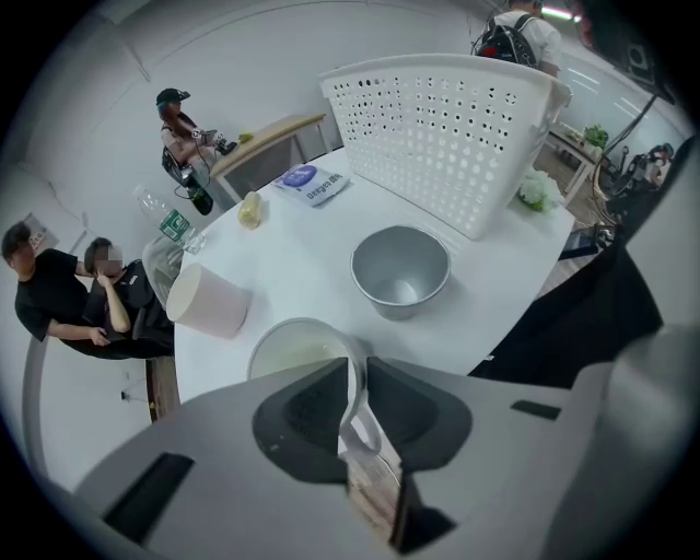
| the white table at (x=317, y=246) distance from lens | 25.9 cm |
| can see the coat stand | No |
